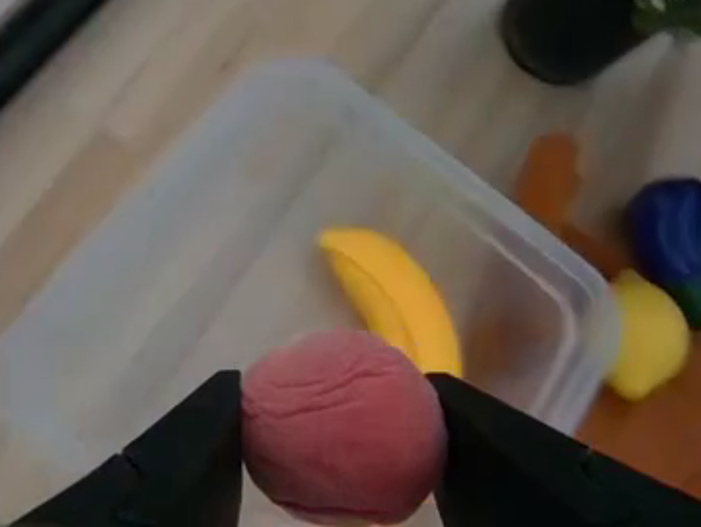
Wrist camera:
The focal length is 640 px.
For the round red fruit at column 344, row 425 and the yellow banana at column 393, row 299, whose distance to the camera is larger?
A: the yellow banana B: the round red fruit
A
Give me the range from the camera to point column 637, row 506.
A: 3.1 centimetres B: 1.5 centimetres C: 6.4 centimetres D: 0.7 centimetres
C
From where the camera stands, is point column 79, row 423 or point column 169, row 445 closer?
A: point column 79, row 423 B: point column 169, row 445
B
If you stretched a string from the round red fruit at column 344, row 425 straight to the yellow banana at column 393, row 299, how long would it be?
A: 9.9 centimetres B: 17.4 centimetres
B
